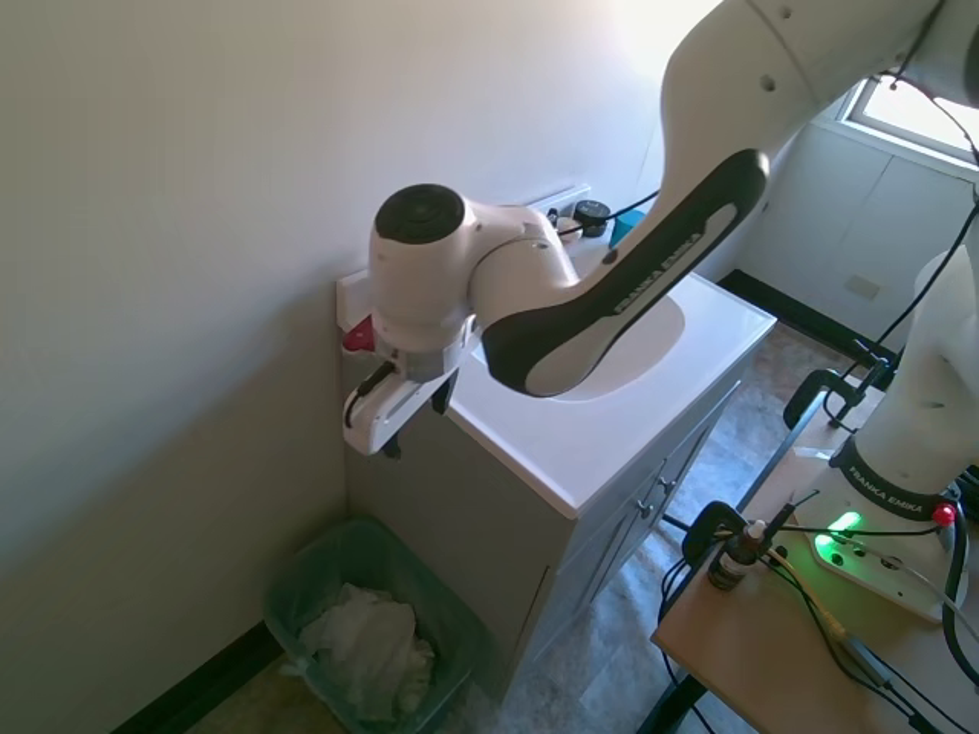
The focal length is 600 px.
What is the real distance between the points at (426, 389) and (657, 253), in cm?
29.3
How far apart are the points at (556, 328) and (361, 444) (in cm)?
25.4
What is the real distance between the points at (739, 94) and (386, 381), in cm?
37.7
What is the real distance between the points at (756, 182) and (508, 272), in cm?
19.7
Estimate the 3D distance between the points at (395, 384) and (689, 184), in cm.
31.7
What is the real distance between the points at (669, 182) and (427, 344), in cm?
24.4
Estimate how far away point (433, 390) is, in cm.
66.2
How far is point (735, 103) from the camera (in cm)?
42.4
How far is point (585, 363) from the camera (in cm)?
49.0
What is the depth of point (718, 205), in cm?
43.6
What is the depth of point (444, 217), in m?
0.472
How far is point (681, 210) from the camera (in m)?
0.438
